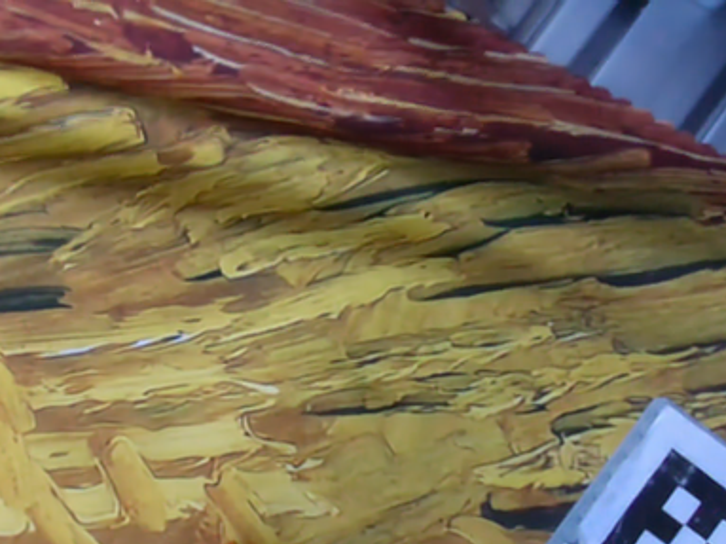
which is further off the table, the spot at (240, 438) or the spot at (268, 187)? The spot at (268, 187)
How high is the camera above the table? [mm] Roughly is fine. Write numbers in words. Two hundred seventy-four millimetres
